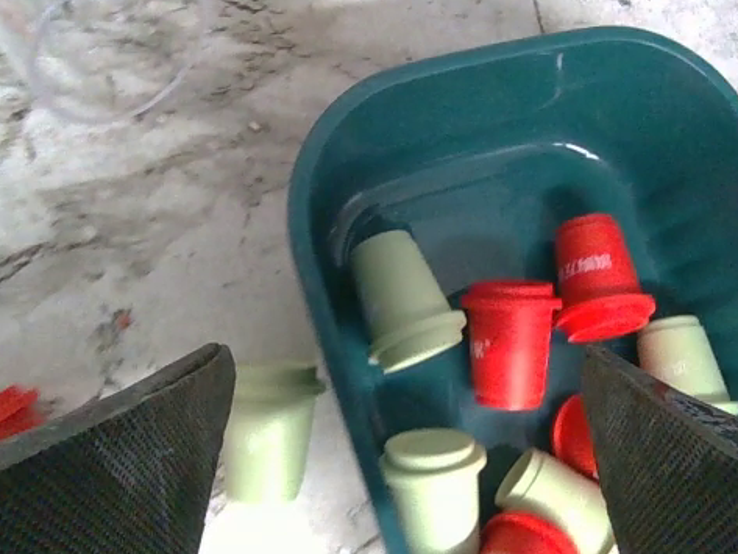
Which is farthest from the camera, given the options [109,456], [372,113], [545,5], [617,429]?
[545,5]

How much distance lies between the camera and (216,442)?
14.1 centimetres

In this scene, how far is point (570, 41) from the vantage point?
194 millimetres

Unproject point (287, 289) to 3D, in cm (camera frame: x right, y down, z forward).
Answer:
(-3.0, 0.5, 23.0)

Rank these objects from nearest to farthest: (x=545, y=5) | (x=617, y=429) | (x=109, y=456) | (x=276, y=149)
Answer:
(x=109, y=456) < (x=617, y=429) < (x=276, y=149) < (x=545, y=5)

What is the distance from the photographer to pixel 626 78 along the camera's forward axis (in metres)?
0.216

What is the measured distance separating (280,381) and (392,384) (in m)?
0.051

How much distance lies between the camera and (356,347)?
0.224 metres

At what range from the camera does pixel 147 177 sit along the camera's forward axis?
230 mm

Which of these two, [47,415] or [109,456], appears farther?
[47,415]

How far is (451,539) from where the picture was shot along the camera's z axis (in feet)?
0.631

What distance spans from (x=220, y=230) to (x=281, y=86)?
0.063 m

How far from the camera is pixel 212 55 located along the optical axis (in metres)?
0.243

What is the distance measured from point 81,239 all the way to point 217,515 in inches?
4.23

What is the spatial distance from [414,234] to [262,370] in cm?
8.2

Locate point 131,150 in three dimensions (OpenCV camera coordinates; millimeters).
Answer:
(-87, -46, 231)

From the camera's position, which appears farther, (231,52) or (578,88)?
(231,52)

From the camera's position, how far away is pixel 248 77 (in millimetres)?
243

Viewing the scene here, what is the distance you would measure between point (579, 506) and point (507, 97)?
0.472ft

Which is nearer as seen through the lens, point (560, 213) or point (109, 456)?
point (109, 456)

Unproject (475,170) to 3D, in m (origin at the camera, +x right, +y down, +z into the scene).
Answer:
(0.043, -0.043, 0.245)

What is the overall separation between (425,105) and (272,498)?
0.444 ft

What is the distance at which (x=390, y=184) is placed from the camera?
0.236 meters
